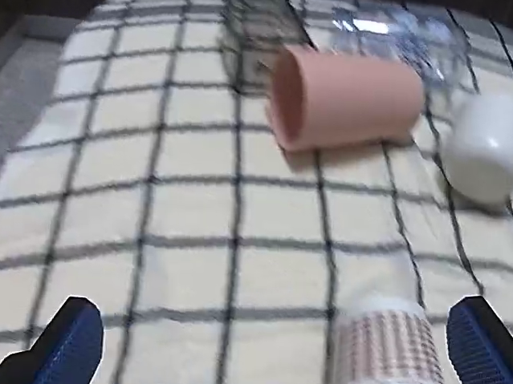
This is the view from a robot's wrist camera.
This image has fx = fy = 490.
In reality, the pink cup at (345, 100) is 2.8 inches wide.
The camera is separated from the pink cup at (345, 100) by 13.2 inches.
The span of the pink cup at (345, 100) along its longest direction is 4.8 inches.
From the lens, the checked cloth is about 12.6 inches away.
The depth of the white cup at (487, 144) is 12.9 inches.
